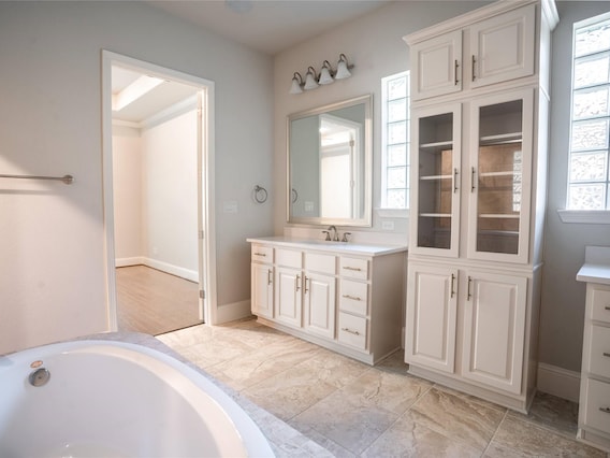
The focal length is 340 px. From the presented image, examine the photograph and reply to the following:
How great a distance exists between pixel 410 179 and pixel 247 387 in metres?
1.77

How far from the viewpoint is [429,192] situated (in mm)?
2320

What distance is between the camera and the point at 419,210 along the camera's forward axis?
232 centimetres

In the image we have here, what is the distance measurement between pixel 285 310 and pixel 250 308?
0.71 meters

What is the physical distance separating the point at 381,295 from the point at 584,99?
1.75m

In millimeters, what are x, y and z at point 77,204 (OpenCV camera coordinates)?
(-1689, -180, 2433)

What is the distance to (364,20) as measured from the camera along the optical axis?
2.97m

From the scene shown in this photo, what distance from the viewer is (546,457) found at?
161cm

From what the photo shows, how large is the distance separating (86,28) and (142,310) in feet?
8.76

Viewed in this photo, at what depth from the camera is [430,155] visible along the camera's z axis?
2302mm

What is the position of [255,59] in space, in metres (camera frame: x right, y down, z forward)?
(-0.54, -1.82, 3.59)

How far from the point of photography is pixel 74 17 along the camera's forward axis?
237cm

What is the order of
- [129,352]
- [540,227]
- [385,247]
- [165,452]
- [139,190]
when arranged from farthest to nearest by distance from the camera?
1. [139,190]
2. [385,247]
3. [540,227]
4. [129,352]
5. [165,452]

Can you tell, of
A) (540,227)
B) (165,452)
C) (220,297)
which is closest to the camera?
(165,452)

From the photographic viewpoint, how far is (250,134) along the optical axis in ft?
11.7

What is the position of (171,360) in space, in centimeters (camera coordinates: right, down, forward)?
(-54, 53, 134)

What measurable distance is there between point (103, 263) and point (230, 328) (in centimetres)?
128

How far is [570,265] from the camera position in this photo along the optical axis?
2110 mm

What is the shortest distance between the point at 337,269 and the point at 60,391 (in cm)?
185

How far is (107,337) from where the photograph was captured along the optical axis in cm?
169

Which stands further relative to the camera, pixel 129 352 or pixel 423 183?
pixel 423 183

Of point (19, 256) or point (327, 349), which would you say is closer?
point (19, 256)

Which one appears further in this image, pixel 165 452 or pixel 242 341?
pixel 242 341
